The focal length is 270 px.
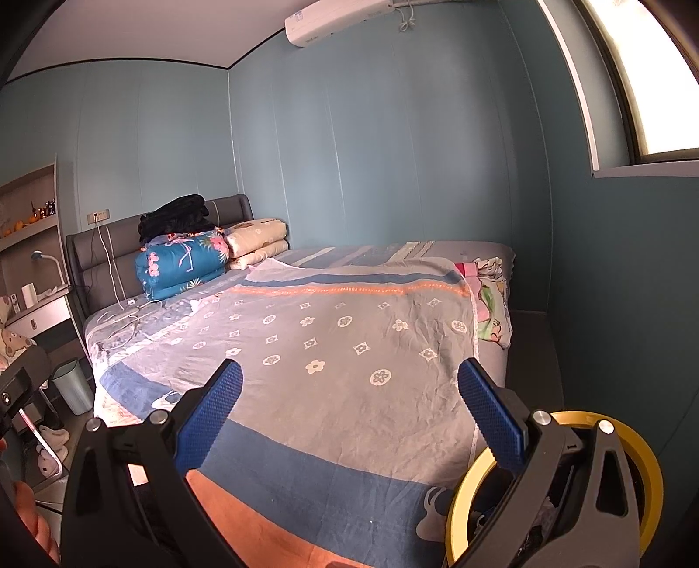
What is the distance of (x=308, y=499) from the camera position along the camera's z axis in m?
0.263

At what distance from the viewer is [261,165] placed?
7.535 ft

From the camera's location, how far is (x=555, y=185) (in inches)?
42.70

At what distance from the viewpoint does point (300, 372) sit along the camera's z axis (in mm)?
575

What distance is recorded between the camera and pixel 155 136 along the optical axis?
165.3 centimetres

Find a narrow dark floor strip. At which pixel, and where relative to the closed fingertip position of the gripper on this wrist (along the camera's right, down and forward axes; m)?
[533,350], offset (0.953, 0.311, 1.012)

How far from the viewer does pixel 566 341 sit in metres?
0.910

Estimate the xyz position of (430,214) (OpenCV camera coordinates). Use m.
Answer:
(0.524, -0.458, 1.680)

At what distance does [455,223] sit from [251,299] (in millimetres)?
1299

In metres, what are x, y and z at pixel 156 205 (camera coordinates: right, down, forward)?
(-1.689, -0.681, 1.799)

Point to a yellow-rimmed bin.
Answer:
(638,455)

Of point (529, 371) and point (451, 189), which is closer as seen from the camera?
point (529, 371)

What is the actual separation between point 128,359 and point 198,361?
0.368 metres

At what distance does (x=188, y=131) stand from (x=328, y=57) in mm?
1483

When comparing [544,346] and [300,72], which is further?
[300,72]

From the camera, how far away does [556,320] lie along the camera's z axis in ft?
3.776

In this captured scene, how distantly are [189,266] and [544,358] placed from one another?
2082mm

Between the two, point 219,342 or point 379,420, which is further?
point 219,342

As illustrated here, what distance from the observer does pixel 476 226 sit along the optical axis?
1.547 m
